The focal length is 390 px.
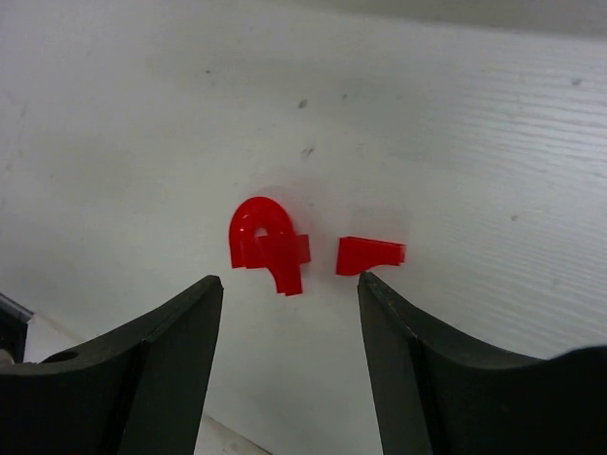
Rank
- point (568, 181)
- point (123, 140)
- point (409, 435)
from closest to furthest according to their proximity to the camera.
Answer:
point (409, 435) < point (568, 181) < point (123, 140)

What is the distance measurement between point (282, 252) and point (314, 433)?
0.109 m

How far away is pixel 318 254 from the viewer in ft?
0.706

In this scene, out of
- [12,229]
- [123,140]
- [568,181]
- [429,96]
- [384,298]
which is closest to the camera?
[384,298]

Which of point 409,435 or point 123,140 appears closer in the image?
point 409,435

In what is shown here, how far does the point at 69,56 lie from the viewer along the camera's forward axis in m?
0.290

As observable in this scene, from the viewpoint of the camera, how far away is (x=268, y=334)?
230 mm

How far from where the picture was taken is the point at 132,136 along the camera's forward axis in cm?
26.7

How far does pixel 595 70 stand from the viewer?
0.163 meters

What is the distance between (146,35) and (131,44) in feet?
0.048

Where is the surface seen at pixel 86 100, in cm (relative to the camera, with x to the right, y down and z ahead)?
(-16.1, -9.4, 28.4)

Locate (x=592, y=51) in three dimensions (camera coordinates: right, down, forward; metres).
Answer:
(0.123, -0.075, 0.163)

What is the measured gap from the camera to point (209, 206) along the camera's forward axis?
243 millimetres

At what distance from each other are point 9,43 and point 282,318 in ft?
1.060

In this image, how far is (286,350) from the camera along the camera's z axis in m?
0.225

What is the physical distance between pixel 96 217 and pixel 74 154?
53 mm

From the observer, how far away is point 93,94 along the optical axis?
281mm

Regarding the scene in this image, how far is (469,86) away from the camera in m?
0.182

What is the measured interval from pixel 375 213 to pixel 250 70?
11.3 centimetres

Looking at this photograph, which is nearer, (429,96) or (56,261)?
(429,96)

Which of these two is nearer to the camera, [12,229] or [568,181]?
[568,181]

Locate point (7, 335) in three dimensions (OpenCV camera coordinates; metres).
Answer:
(-0.250, 0.091, 0.320)

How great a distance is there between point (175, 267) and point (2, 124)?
21.8 centimetres
